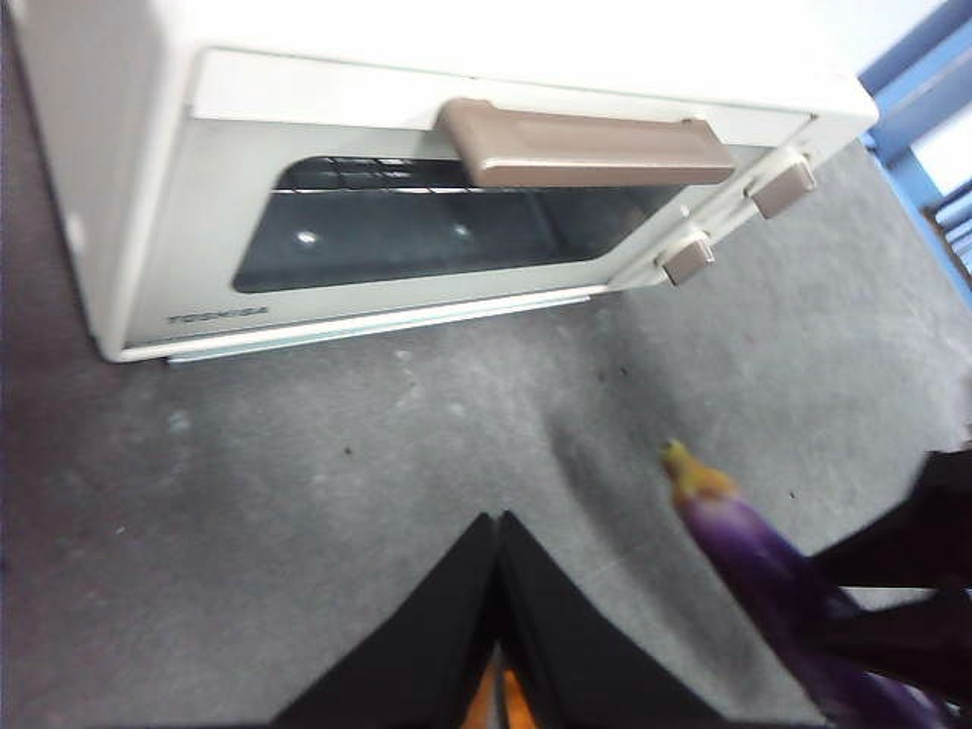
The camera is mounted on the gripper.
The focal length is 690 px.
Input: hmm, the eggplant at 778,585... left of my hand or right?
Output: right
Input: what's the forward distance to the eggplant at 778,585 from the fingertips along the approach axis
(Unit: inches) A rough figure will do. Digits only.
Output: 5
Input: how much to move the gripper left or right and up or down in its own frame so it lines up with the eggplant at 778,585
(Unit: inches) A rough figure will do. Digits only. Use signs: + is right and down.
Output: [5, 4]
